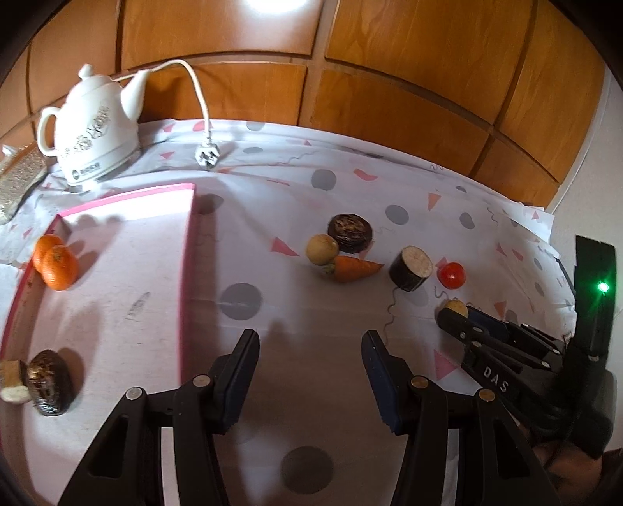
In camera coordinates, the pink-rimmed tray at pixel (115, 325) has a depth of 0.124 metres.
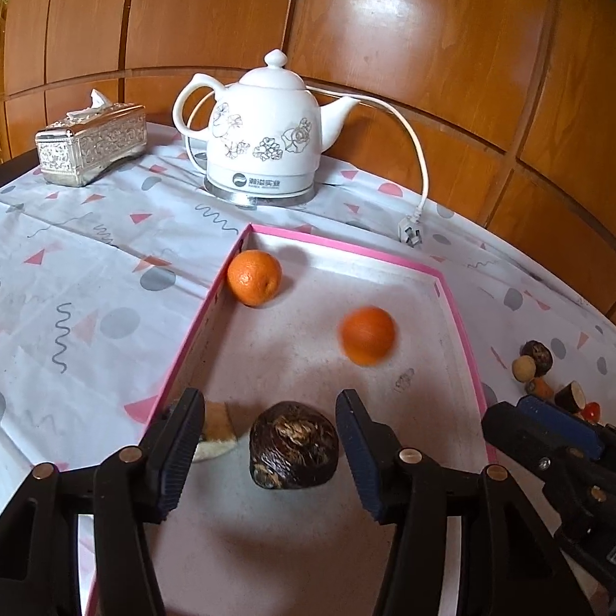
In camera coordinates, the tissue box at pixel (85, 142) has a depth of 0.332 metres.
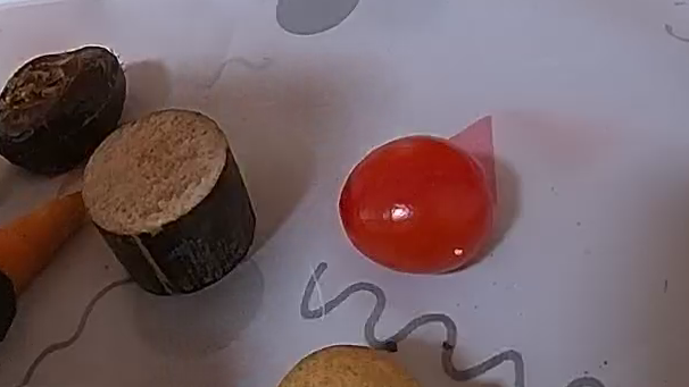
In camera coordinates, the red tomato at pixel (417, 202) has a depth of 0.136 metres.
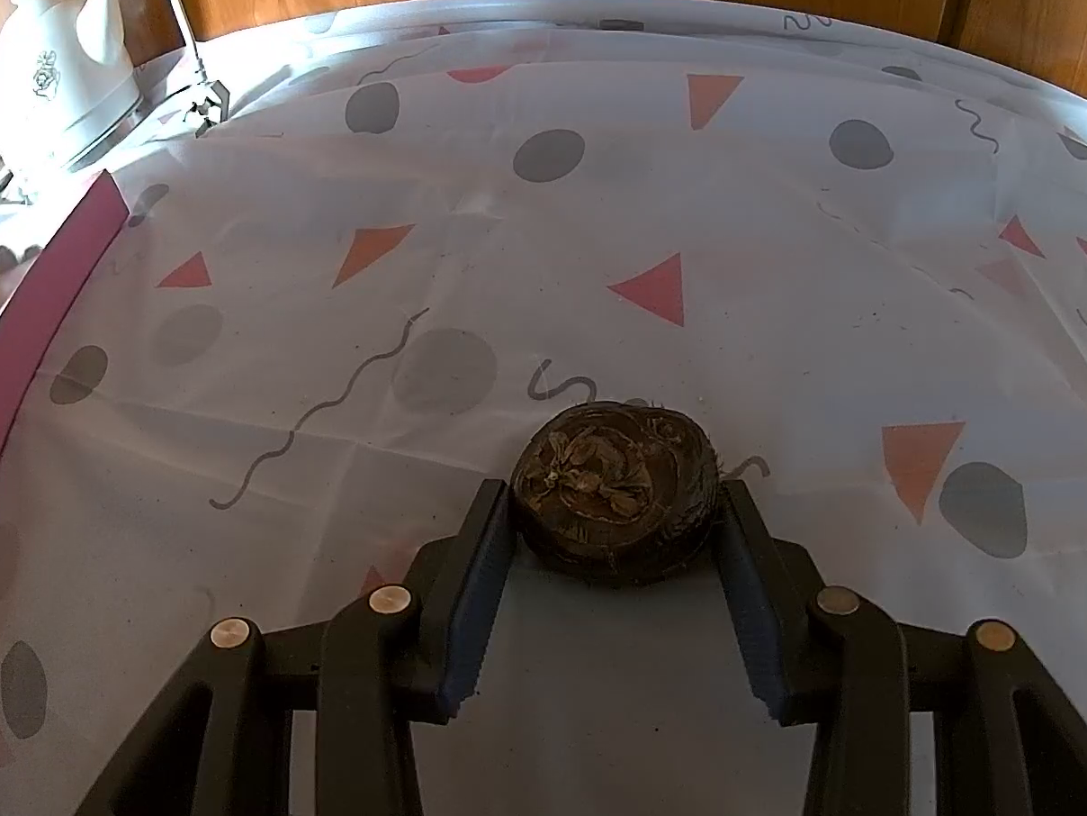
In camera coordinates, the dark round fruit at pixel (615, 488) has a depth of 0.106 metres.
